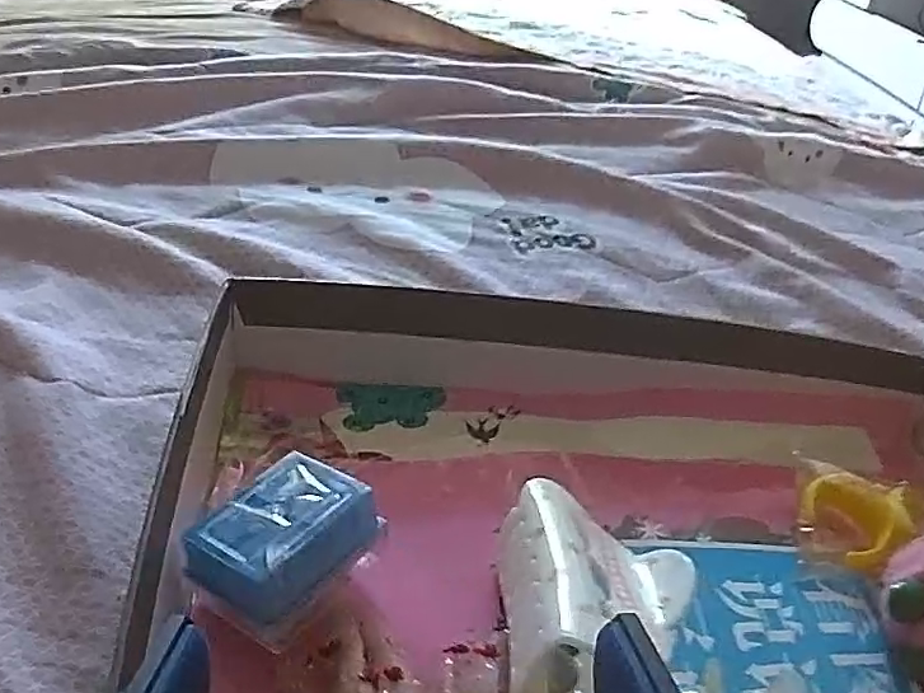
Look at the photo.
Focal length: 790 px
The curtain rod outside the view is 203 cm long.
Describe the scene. A shallow, dark-rimmed box with a pink printed bottom sits on rumpled, pale pink fabric with cartoon faces. Inside are a blue block-shaped item, a shiny white packet, a blue booklet-like item with white characters and a yellow wrapped item. Two dark blue gripper tips show at the bottom edge.
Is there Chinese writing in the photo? Yes, there are large white Chinese characters on a blue surface.
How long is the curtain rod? 203 cm
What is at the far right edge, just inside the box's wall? It's a yellow item in clear plastic wrapping, next to something pink and green.
What is the distance between the camera and the blue booklet seen at 781,638 (metres)? Close to 0.204 m.
How wide is the blue box seen at 281,549, so I know how far to open the claw (metres)? 0.045 m or so.
